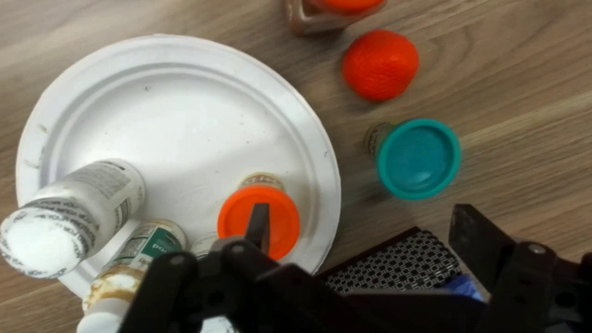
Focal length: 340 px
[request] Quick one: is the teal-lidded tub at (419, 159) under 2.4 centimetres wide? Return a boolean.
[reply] false
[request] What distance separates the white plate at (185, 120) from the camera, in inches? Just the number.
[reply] 9.4
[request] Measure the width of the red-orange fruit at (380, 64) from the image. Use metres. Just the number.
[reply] 0.044
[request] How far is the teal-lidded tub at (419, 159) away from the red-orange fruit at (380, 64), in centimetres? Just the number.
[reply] 6.3
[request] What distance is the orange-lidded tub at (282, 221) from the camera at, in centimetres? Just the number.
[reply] 20.9
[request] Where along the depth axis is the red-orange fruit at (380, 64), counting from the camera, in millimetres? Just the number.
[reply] 195
